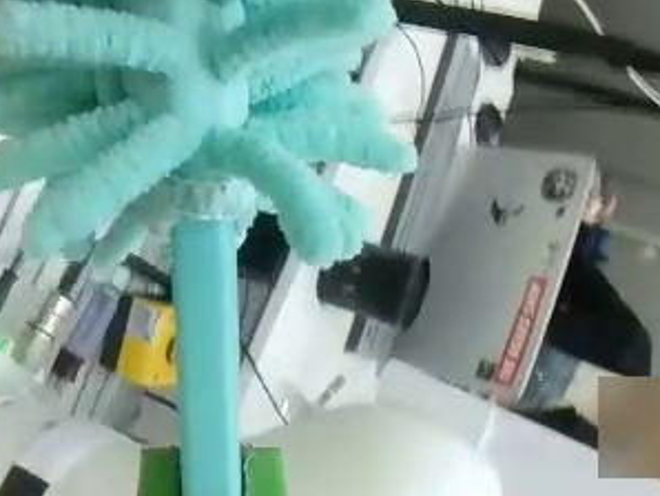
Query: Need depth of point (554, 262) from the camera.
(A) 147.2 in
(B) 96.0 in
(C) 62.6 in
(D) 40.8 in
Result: D
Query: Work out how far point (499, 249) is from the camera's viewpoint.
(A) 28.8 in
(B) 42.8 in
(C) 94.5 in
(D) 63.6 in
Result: B
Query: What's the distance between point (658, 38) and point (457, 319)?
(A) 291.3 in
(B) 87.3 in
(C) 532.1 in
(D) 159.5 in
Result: B
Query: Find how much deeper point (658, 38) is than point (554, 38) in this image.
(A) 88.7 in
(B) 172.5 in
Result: A
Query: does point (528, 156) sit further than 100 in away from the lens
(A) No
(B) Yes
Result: A
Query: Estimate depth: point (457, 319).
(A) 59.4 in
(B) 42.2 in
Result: B
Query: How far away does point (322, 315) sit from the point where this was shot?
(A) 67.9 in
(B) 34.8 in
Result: B
